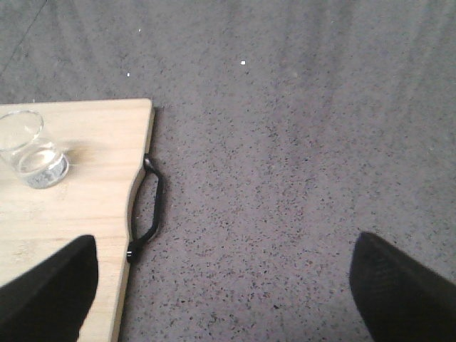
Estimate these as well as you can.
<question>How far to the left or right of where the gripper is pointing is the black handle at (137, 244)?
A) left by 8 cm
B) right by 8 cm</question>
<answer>A</answer>
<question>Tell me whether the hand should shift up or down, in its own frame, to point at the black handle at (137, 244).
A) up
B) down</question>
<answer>B</answer>
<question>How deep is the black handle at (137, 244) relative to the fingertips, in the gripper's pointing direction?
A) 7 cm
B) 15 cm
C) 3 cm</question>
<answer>B</answer>
